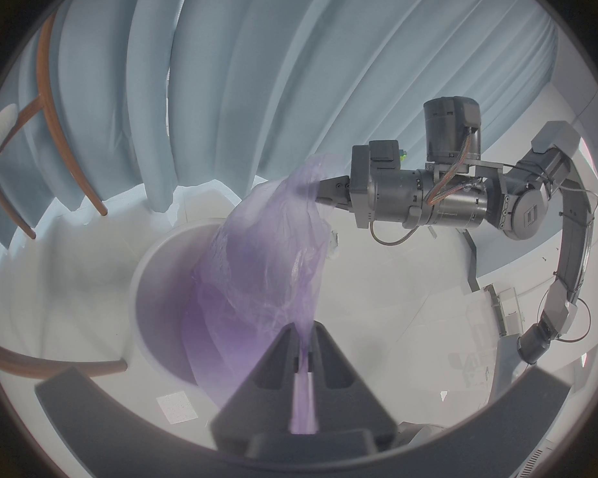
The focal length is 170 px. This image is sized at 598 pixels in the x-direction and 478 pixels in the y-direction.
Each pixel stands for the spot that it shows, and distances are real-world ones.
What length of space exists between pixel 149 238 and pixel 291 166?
1.572 feet

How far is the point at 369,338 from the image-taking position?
0.501m

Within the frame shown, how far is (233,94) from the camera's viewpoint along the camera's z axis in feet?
0.910

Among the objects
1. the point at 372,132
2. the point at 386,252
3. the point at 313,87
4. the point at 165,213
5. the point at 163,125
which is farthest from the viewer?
the point at 386,252

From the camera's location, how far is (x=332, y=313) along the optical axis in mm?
491

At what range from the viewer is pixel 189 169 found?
0.380 m

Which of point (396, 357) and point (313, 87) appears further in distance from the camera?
point (396, 357)

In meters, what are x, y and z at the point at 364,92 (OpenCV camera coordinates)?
(0.198, -0.448, 0.385)

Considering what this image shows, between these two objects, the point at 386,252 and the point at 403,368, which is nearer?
the point at 403,368

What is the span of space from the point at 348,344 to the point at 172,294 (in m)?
0.493

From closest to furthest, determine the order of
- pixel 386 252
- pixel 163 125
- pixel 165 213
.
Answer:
pixel 163 125
pixel 165 213
pixel 386 252

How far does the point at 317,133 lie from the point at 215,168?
315 mm

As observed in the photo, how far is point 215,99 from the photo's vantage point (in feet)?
0.891

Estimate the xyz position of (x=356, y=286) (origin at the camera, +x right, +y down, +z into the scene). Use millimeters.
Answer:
(210, 173, 582)

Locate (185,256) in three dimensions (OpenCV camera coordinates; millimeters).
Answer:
(-172, 26, 224)

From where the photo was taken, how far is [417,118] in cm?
52.6

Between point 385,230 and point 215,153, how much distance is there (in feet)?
2.708

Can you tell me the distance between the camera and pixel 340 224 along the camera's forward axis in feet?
2.288

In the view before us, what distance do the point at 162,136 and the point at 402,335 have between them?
3.195ft

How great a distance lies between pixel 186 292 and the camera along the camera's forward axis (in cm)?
26.5

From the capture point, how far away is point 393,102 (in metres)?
0.389

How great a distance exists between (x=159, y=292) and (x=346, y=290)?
52.4cm

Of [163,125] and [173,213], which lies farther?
[173,213]
